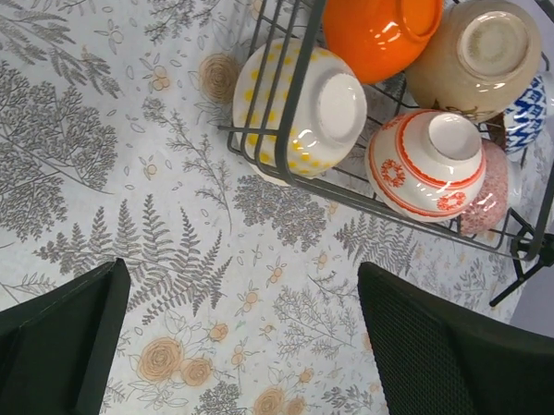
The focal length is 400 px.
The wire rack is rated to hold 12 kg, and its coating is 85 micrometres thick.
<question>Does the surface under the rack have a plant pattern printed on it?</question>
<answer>Yes, it is covered with printed ferns and flowers.</answer>
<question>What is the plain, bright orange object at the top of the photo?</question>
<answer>An upside-down orange bowl</answer>
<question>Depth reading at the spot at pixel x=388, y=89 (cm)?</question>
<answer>~44.6 centimetres</answer>
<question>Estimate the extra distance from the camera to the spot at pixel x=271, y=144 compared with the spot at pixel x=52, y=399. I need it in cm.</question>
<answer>~19.2 centimetres</answer>
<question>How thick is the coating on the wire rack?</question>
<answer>The rack's coating is 85 micrometres thick.</answer>
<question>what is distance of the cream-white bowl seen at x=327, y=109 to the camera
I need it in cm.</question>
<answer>~29.4 centimetres</answer>
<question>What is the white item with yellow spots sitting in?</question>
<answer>It is sitting in a dark wire rack.</answer>
